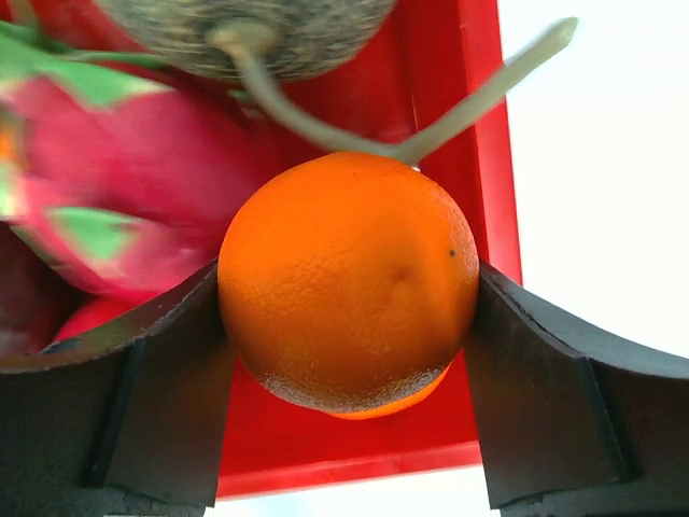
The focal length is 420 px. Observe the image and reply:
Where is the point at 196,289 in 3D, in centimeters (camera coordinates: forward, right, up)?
(10.8, -3.6, -0.8)

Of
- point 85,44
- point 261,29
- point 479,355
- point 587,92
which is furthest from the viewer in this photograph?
point 587,92

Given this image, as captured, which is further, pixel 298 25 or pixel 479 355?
pixel 298 25

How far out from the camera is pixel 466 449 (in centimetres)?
18.5

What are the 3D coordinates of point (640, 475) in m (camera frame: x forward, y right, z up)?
(0.057, 0.040, -0.029)

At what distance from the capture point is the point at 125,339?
0.252 ft

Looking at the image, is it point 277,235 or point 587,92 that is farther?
point 587,92

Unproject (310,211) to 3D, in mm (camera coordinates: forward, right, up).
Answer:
(106, -8, 11)

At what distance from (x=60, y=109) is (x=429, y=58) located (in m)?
0.153

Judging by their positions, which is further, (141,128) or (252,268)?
(141,128)

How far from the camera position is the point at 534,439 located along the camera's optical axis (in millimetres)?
84

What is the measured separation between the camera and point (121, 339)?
0.253 feet

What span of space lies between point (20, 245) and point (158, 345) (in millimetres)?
169

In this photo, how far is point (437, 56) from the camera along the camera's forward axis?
7.56 inches

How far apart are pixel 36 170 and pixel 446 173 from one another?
0.166 meters

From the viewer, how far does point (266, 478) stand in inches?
7.53

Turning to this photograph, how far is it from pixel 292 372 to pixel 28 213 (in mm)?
125

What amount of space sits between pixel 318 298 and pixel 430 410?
119mm

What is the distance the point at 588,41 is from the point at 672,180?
94mm

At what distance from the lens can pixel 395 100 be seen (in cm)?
23.0

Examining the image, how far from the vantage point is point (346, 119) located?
0.761 ft

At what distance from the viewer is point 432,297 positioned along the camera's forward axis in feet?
0.350

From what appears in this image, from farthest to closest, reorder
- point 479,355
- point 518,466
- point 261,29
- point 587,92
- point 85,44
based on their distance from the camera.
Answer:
1. point 587,92
2. point 85,44
3. point 261,29
4. point 479,355
5. point 518,466
